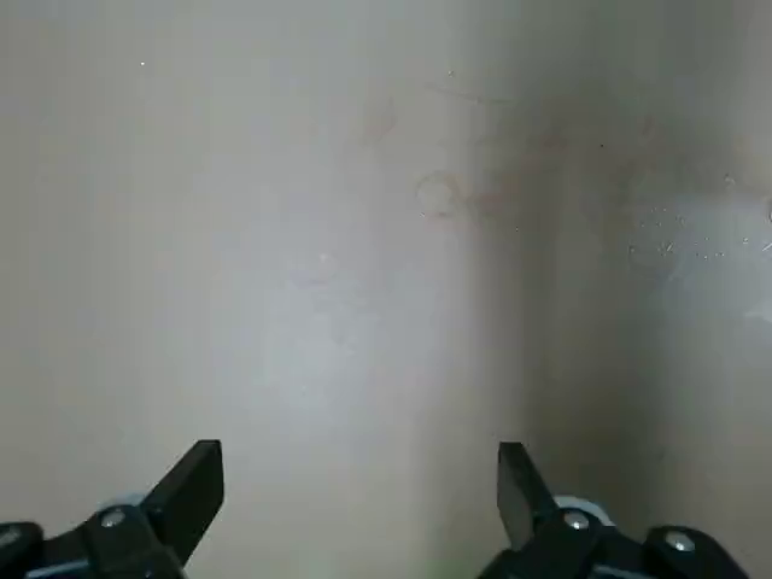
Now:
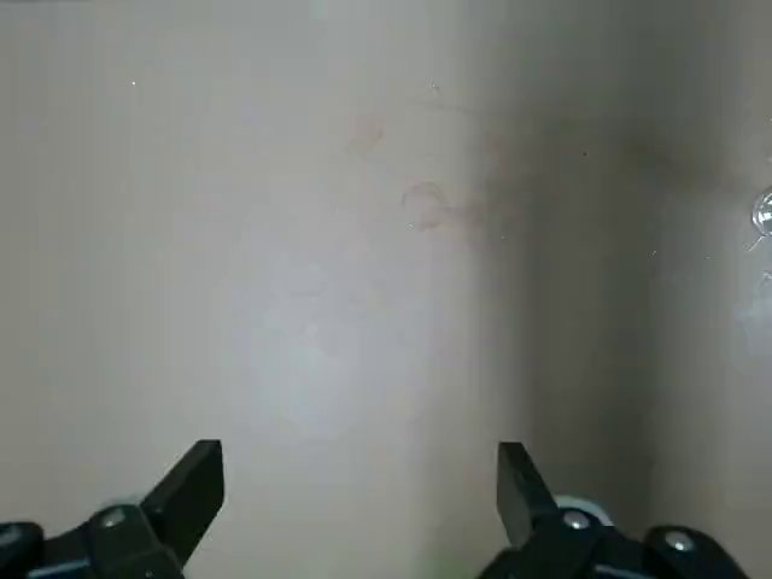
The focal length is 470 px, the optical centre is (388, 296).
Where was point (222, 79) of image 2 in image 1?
[231, 61]
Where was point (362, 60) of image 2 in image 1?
[375, 46]
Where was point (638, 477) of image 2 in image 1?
[642, 474]
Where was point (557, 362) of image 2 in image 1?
[564, 358]
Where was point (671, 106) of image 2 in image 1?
[688, 101]
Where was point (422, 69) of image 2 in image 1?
[436, 56]
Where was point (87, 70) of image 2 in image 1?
[92, 49]
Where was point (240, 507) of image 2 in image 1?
[240, 496]
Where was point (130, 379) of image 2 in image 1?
[132, 365]
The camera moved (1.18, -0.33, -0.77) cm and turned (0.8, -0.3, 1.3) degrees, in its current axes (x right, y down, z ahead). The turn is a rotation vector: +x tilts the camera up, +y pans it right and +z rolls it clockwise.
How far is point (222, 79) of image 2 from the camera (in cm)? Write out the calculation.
Same point in image 1: (231, 61)
Lens distortion: small
Without the rotation = (231, 61) rotated by (-0.8, 0.3, -1.3) degrees = (230, 73)
Shift in x = 230 - 222 = 8 px, too small to triangulate
Estimated depth: about 56.0 cm
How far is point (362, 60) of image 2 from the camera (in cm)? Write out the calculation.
Same point in image 1: (375, 46)
Lens distortion: small
Without the rotation = (375, 46) rotated by (-0.8, 0.3, -1.3) degrees = (372, 55)
Shift in x = 372 - 362 = 10 px
Pixels from centre = 372 - 388 = -16 px
Depth = (focal length * move right - pixels from centre * move ahead) / shift = (470 * 1.18 - (-16) * (-0.77)) / 10 = (554.6 - 12.32) / 10 = 542.28 / 10 = 54.2 cm
